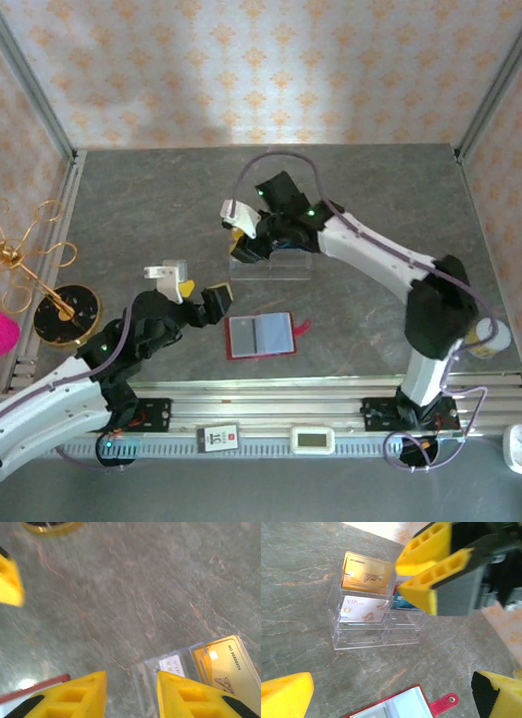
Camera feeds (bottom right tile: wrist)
how far to strafe and how far to raise or lower to aim at the gold card @ <368, 576>
[A] 4 cm to the left, then 2 cm down [B] 4 cm to the right, then 2 cm up [C] 4 cm to the right, then 2 cm down [D] 4 cm to the left, then 2 cm up
[D] 4 cm to the left, then 2 cm up
How far would the fingers have to move in a straight line to touch the blue card @ <404, 604>?
[A] 16 cm [B] 25 cm [C] 40 cm
[B] 25 cm
Would the gripper have to move left or right to meet the white VIP card @ <363, 609>?
[A] left [B] right
[A] left
How far must I push the gripper forward so the fingertips line up with the gold card @ <368, 576>?
[A] 21 cm [B] 14 cm [C] 6 cm [D] 9 cm
[A] 21 cm
How far ahead of your fingertips is the white VIP card @ <363, 609>, counting only the way the gripper faces?
[A] 19 cm [B] 35 cm [C] 64 cm
[A] 19 cm
